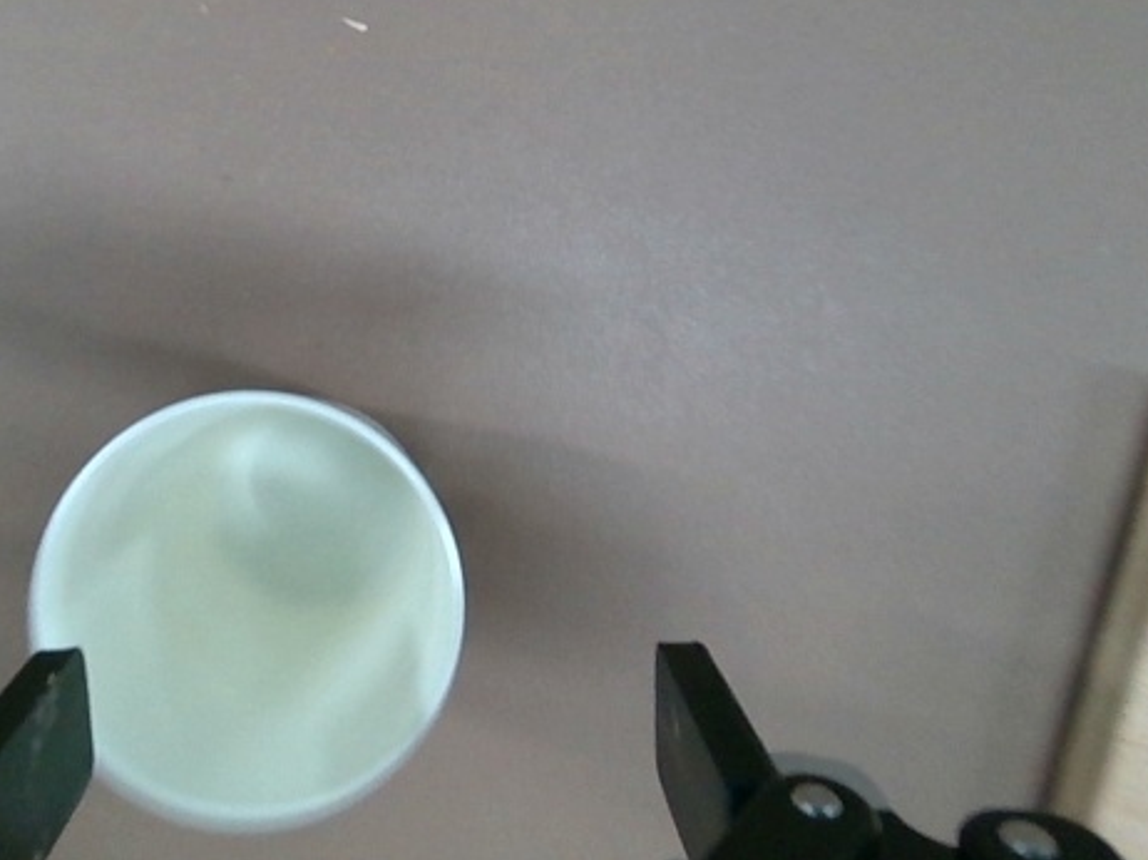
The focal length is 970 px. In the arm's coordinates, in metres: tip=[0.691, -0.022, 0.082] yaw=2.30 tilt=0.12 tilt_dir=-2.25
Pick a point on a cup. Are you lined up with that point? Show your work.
Cup: at (249, 607)
Going straight down, the gripper lands at: (395, 556)
Offset right in the image: about -0.035 m
Offset up in the image: about -0.010 m
Image right, in the arm's axes = (cos(yaw), sin(yaw)) = (cos(2.30), sin(2.30)) = (-0.666, 0.746)
Image up, in the arm's axes = (-sin(yaw), cos(yaw)) = (-0.746, -0.666)
Move = offset right * image right + offset up * image up = -0.035 * (-0.666, 0.746) + (-0.010) * (-0.746, -0.666) = (0.031, -0.019) m
Target = tip + move = (0.691, -0.022) + (0.031, -0.019) = (0.722, -0.041) m
Distance to move = sqrt(0.031^2 + (-0.019)^2) = 0.036 m
Lined up (within 0.02 m)? 0.036 >= 0.02, so no
